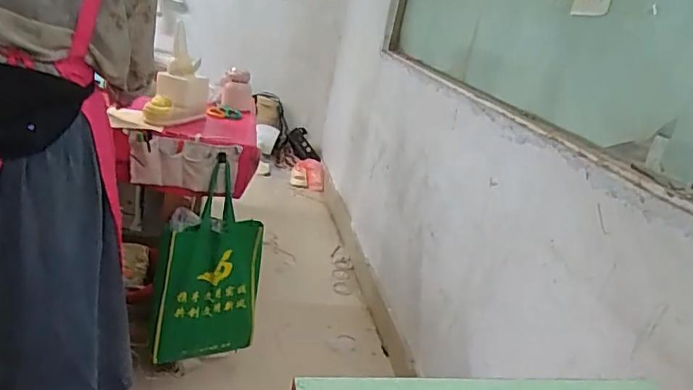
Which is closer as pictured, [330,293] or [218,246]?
[218,246]

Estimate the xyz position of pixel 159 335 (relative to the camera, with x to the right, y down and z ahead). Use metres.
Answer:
(-0.517, 0.388, 1.461)

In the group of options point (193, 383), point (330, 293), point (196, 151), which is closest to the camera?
point (196, 151)

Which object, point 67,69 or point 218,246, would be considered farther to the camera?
point 218,246

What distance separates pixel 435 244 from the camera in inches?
69.88

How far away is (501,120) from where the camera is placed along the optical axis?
1.407 metres

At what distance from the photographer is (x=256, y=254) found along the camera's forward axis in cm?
156.1

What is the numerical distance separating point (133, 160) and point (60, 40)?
48.2 cm

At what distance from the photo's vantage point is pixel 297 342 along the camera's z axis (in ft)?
6.224

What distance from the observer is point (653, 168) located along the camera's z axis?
36.82 inches

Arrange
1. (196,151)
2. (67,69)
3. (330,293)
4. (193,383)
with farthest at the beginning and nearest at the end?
(330,293)
(193,383)
(196,151)
(67,69)

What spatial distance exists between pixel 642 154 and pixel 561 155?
0.496ft

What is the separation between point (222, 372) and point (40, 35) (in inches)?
44.42

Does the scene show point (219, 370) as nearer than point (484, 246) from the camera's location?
No

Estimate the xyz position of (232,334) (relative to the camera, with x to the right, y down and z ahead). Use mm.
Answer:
(-328, 401, 1517)

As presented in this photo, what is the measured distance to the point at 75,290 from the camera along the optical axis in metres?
1.001

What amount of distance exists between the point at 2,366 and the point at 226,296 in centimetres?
55.5

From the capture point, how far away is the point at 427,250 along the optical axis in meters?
1.825

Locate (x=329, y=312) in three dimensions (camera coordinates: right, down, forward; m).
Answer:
(-0.067, 0.462, 2.082)

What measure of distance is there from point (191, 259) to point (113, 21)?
25.71 inches

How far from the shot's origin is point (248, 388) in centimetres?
162.3

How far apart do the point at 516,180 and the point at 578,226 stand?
0.256 m

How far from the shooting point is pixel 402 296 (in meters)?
1.923
